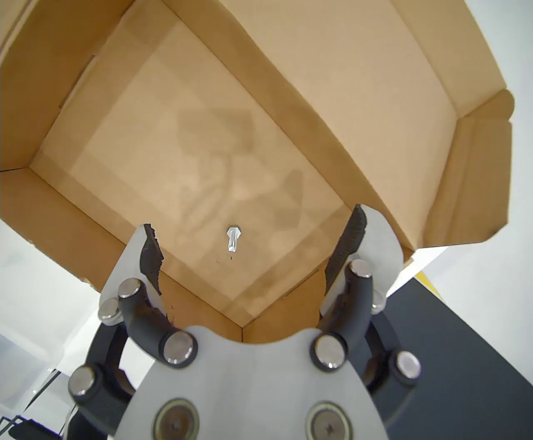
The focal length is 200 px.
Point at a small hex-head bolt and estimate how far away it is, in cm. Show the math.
Location: (232, 239)
Edge pixels: (233, 226), (235, 251)
Span in pixels = sqrt((235 - 233)**2 + (251 - 226)**2) = 25 px
Physical span ~ 2.8 cm
Distance from the camera = focal length * physical span / span in pixels = 200 * 2.8 / 25 = 22.4 cm
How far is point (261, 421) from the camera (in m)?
0.04
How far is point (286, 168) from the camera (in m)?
0.20
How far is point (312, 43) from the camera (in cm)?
12.6
